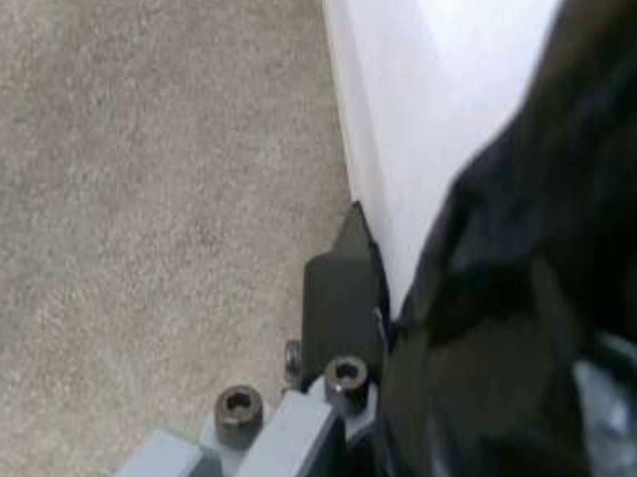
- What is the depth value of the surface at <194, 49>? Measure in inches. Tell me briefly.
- The surface at <194, 49> lies at roughly 13.2 in from the camera.
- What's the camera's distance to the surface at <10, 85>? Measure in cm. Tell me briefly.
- The surface at <10, 85> has a depth from the camera of 28.9 cm.
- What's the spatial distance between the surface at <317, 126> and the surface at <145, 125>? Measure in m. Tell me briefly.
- Straight-line distance, the surface at <317, 126> to the surface at <145, 125>: 0.113 m.
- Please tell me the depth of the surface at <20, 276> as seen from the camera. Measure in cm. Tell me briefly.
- The depth of the surface at <20, 276> is 28.6 cm.
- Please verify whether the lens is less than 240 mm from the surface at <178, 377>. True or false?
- false
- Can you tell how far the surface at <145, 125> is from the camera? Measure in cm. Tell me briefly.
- From where the picture was taken, the surface at <145, 125> is about 32.0 cm away.
